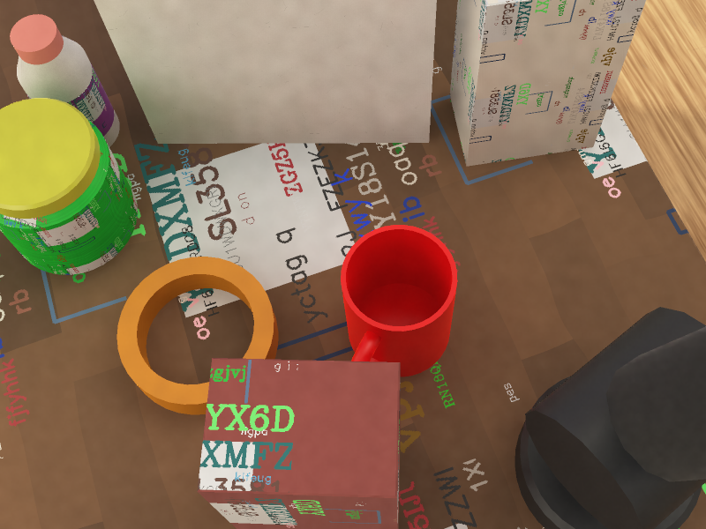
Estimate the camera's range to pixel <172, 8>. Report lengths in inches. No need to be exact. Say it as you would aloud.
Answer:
Twenty-one inches.
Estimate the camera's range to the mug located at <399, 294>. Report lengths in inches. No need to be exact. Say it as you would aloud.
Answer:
Twenty-four inches.
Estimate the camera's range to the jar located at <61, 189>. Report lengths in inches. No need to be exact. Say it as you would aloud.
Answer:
Twenty-two inches.
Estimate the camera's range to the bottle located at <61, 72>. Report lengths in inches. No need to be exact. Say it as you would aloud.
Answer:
Twenty-three inches.
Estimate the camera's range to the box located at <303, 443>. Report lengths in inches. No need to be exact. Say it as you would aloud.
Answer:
Sixteen inches.
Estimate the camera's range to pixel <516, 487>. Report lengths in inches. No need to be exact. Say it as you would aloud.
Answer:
Twenty-two inches.
